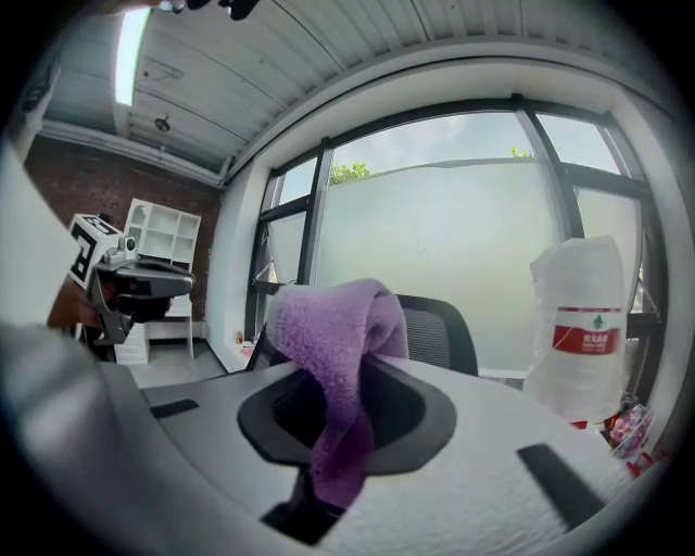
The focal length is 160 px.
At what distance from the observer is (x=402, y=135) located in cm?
104.0

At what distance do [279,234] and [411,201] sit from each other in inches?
56.04

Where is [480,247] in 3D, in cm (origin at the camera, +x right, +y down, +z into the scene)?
(70.5, -14.7, 73.3)

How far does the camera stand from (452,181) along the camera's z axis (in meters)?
0.823

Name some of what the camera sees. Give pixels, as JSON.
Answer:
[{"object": "cloth", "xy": [331, 327]}]

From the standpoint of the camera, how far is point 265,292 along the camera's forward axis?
161.7cm

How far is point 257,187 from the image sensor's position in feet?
5.819

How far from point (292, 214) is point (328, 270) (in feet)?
2.630

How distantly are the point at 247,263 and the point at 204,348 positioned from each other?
1.583 m

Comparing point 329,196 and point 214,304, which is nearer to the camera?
point 329,196

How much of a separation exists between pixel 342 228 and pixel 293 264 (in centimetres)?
66.1

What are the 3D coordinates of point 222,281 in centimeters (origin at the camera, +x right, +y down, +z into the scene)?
(-153.8, 8.9, 170.3)

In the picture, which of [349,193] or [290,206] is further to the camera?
[290,206]

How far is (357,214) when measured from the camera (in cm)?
117.2

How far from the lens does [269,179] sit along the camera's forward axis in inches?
73.44

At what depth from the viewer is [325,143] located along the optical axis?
4.398 ft

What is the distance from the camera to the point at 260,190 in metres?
1.804

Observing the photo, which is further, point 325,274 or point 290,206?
point 290,206
